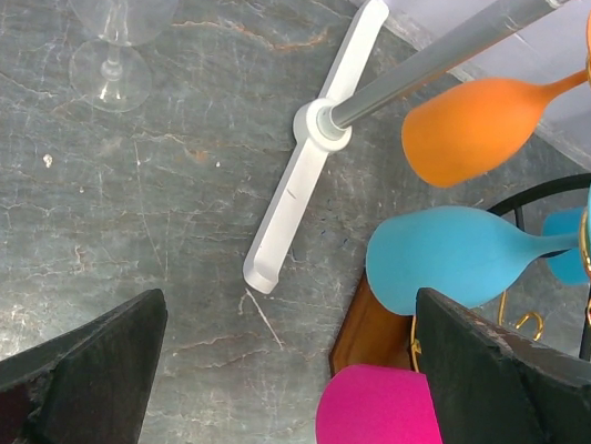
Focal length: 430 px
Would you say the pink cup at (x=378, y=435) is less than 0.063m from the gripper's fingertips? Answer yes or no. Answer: no
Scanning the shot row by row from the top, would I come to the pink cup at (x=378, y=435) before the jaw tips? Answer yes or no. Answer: no
